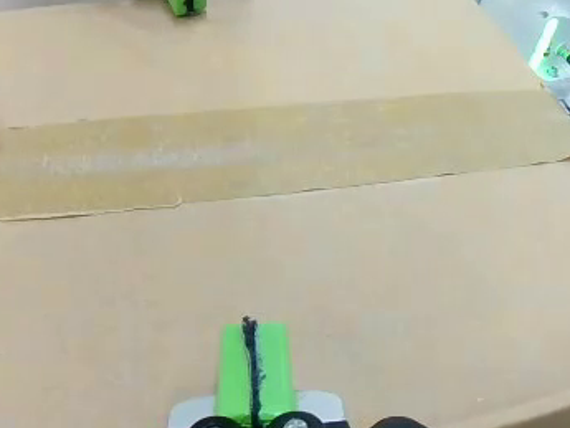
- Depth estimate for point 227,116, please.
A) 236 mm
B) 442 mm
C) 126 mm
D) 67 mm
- A
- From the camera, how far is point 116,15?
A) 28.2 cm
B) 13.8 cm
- A
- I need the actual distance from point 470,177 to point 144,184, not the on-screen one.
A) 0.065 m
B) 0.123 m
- B
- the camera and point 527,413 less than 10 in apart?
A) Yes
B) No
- A
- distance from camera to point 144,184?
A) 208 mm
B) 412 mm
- A
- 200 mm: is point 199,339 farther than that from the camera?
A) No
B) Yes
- A
